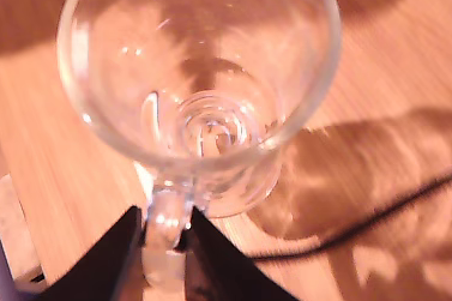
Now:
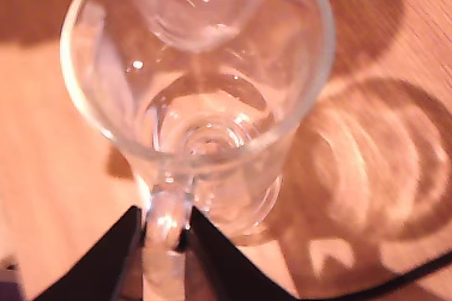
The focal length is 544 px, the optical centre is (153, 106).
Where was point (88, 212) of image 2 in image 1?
[94, 198]
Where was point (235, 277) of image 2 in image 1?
on the gripper
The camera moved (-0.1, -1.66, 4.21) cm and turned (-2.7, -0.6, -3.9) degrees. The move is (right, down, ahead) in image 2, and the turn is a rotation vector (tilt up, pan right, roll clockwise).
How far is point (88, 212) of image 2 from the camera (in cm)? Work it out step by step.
Same point in image 1: (94, 198)
Lens distortion: small
Without the rotation = (94, 198) rotated by (2.7, 0.6, 3.9) degrees = (95, 168)
Disparity in y = 168 - 212 = -44 px
Pixels from centre = 168 - 106 = 62 px
Depth = (focal length * move down - pixels from centre * move ahead) / disparity = (544 * (-1.66) - 62 * 4.21) / (-44) = (-903.04 - 261.02) / (-44) = -1164.06 / (-44) = 26.5 cm
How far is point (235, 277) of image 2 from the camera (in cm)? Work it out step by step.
Same point in image 1: it moves with the camera, so can't triangulate
Estimated depth ~ 9.5 cm
